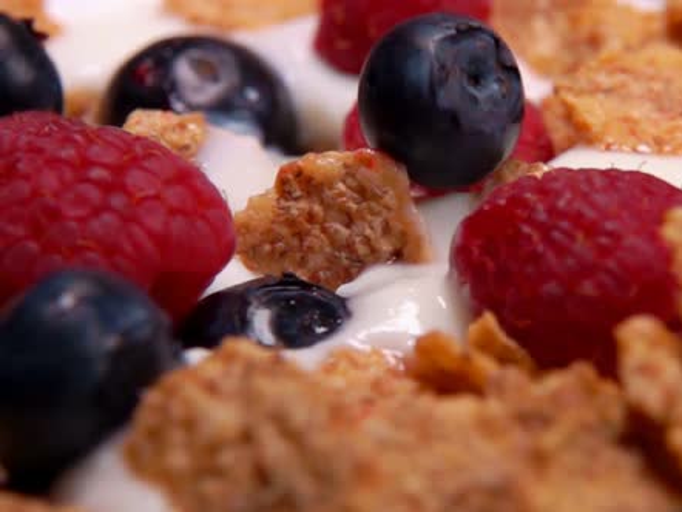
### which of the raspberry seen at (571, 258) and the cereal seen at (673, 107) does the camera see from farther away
the cereal

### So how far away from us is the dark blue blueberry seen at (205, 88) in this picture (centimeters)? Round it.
about 17 centimeters

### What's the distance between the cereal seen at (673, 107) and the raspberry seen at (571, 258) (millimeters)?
about 39 millimeters

